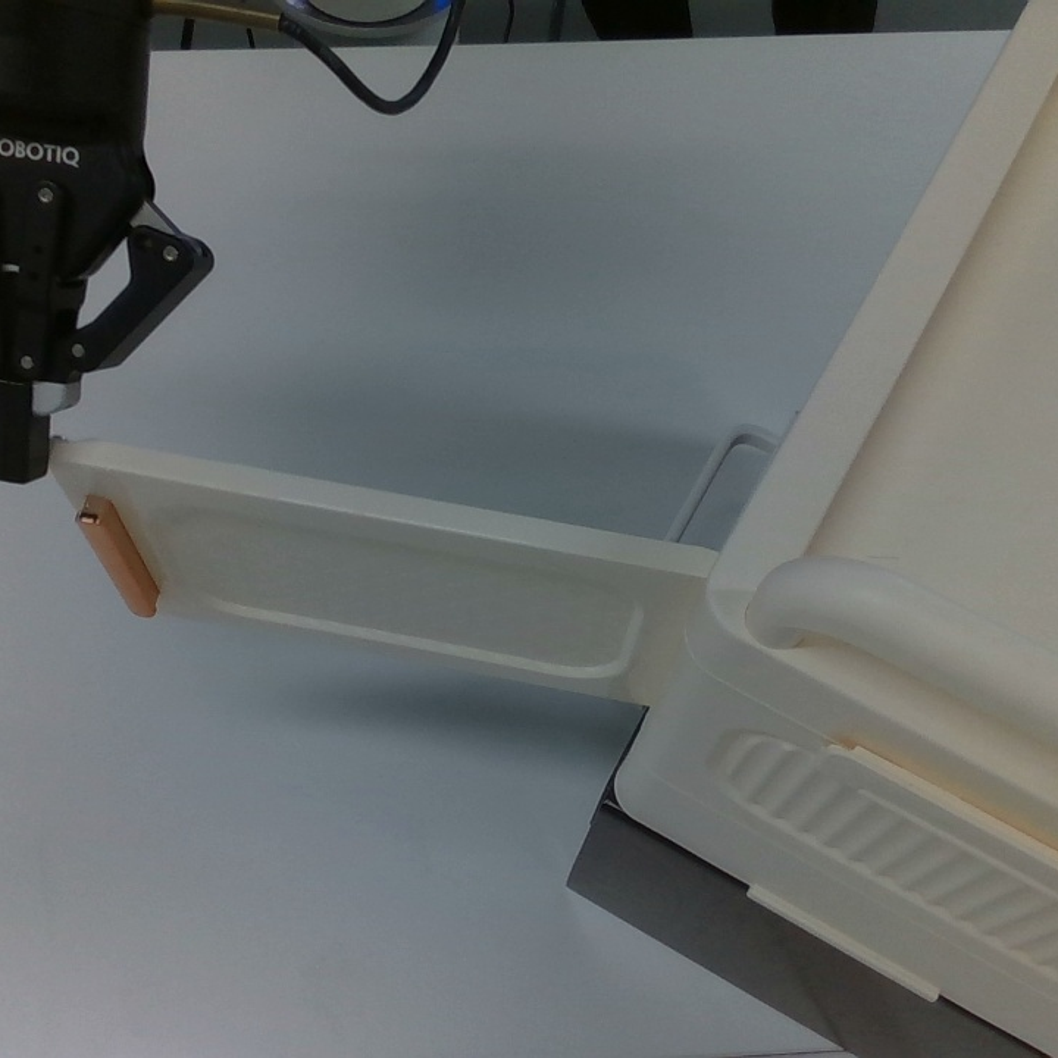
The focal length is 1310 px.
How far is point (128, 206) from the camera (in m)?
0.445
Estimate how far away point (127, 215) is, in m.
0.446
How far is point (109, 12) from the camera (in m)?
0.422
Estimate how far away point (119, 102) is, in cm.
43.4
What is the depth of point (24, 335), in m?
0.454
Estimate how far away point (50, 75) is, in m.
0.415
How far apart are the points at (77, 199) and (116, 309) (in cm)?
3.9
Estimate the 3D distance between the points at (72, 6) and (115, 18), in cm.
1.6
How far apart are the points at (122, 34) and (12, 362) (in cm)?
11.9
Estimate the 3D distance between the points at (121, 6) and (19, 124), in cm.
5.2
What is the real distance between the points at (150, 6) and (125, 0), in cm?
2.2
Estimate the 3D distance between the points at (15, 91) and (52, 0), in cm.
3.0
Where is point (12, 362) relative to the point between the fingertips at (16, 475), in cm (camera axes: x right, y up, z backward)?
0.3, 4.0, 1.3
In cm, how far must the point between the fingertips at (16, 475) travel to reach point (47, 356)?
5.0
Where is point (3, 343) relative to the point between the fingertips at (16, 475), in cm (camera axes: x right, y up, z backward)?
0.3, 4.5, 2.1
